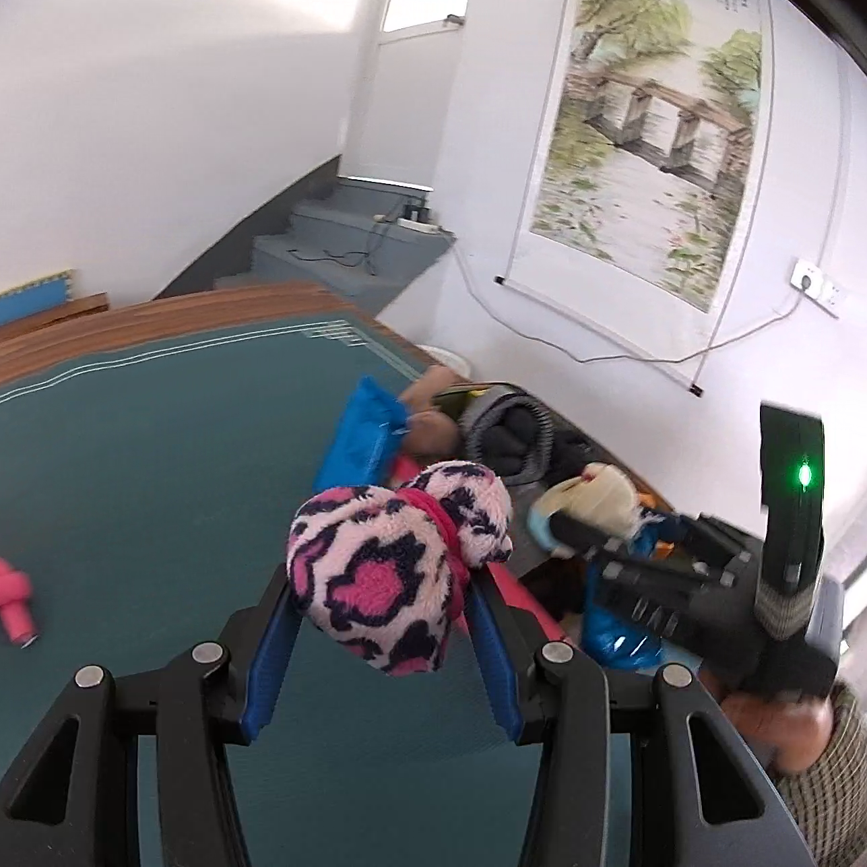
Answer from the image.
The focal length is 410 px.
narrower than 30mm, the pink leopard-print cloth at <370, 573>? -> no
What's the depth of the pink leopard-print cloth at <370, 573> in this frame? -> 9.1cm
